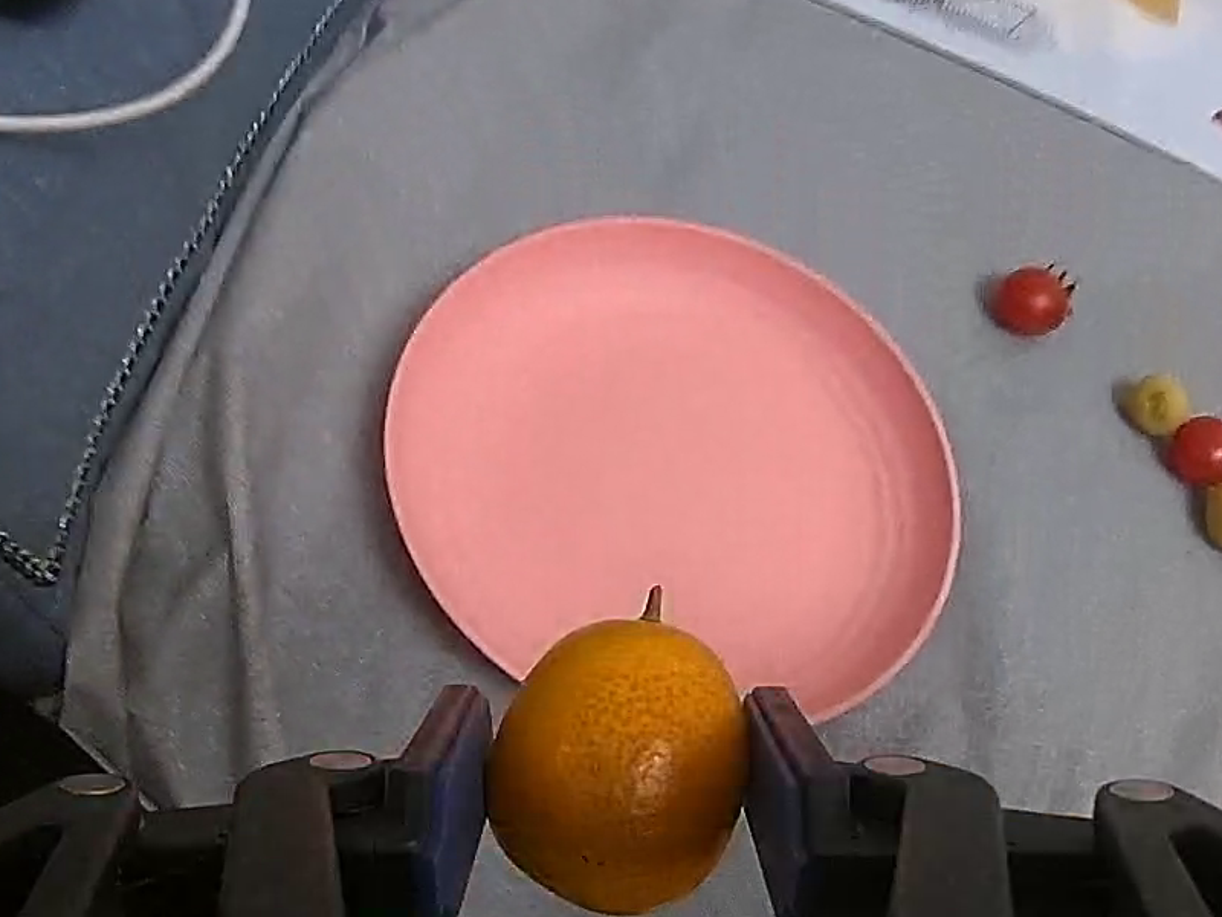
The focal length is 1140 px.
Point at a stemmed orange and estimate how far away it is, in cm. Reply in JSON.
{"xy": [616, 763], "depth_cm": 13.1}
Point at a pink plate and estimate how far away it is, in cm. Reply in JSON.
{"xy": [669, 473], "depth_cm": 39.0}
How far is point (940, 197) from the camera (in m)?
0.504
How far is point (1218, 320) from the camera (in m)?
0.508
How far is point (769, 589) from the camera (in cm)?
37.7
